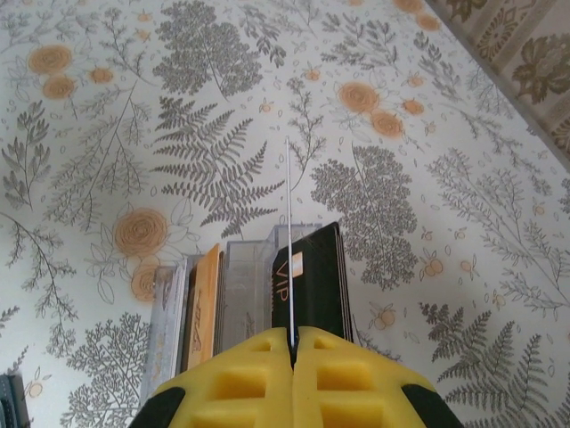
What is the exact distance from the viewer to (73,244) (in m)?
0.26

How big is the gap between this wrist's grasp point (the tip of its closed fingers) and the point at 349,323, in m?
0.05

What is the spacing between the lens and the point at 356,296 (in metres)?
0.26

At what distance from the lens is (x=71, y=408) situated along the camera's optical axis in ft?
0.69

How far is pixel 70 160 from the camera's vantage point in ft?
0.94

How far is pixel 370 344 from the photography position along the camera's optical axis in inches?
9.48

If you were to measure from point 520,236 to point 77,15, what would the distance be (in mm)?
485

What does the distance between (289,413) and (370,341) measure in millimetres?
202

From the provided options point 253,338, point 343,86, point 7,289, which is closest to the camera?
point 253,338

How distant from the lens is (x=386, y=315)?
0.823ft

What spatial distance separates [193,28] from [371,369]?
0.40 metres

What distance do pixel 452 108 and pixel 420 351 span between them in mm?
242

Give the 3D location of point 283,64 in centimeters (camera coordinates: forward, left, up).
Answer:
(35.8, 0.4, 15.4)

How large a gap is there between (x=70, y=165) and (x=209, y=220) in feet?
0.42

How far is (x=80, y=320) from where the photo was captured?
0.23m

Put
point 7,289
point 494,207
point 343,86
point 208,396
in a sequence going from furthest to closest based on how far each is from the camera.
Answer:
point 343,86, point 494,207, point 7,289, point 208,396

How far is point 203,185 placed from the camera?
0.29 meters

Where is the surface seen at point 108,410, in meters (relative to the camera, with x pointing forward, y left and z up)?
(0.211, 0.110, -0.121)

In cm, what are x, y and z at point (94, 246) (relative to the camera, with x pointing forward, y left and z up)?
(25.6, 14.3, -2.4)

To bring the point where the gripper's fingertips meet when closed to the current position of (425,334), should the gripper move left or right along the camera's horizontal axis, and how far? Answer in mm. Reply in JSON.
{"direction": "right", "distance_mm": 97}

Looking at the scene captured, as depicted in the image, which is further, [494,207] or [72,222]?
[494,207]

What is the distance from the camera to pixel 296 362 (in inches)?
2.83

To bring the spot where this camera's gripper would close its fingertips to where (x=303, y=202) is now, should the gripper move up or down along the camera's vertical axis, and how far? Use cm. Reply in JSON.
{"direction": "up", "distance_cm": 4.5}

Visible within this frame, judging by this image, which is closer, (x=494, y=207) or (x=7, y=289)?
(x=7, y=289)

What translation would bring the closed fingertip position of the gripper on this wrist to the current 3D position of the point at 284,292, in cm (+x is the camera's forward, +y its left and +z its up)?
(7.4, 0.3, -0.2)

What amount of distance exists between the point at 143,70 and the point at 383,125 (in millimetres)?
240

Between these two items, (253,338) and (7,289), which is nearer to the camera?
(253,338)
